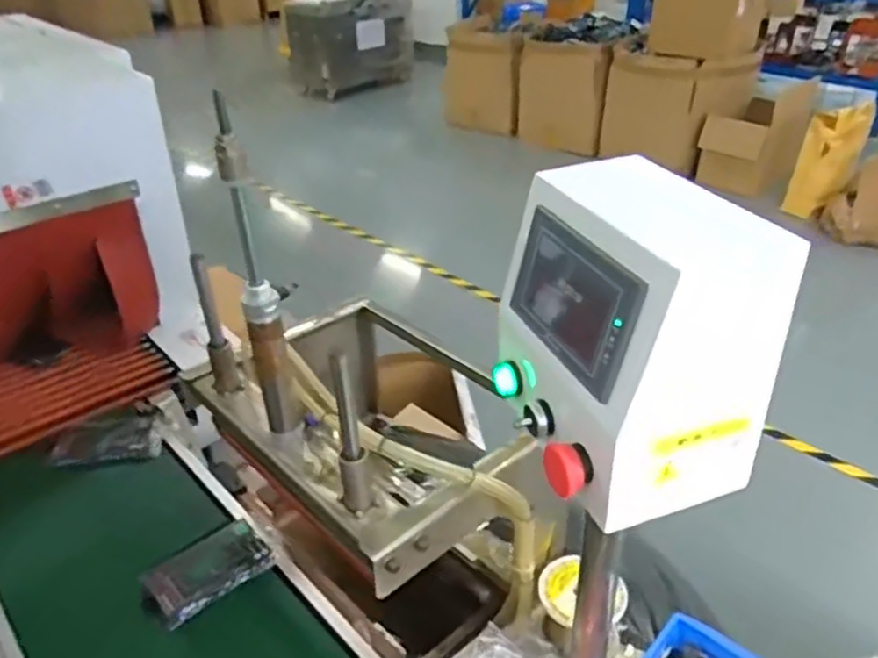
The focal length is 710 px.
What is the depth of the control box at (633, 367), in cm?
52.6
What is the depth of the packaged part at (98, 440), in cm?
105.9
